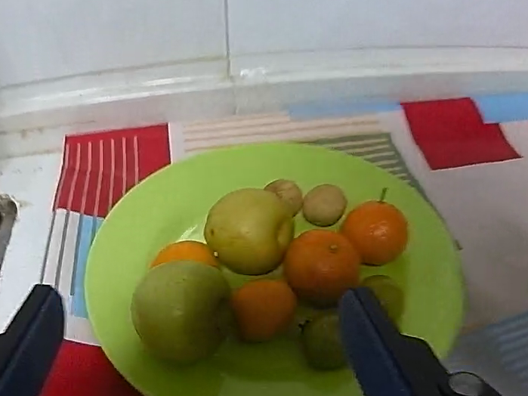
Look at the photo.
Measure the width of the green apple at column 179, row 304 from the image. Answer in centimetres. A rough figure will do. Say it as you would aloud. Five centimetres
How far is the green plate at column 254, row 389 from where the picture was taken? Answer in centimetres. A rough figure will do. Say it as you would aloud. Twenty centimetres
